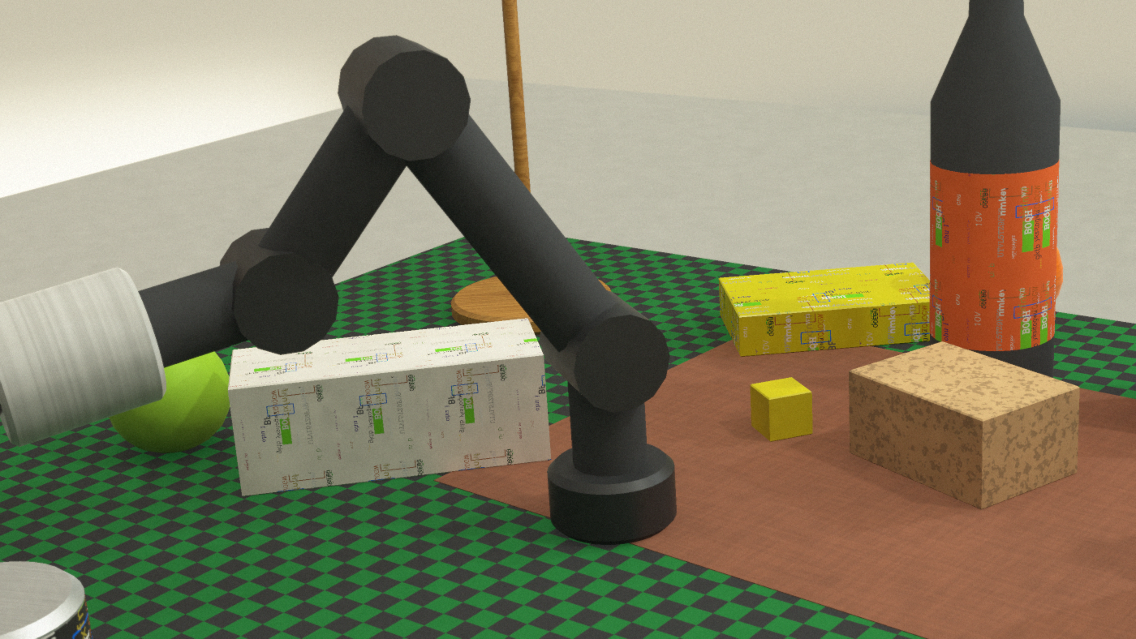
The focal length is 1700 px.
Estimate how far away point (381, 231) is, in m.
4.839
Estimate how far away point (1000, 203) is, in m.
1.002
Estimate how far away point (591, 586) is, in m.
0.858
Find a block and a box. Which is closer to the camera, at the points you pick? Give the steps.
Block: at (781, 409), depth ≈ 101.7 cm
Box: at (964, 423), depth ≈ 90.9 cm
Compare the depths: 90.9 < 101.7
Closer: box
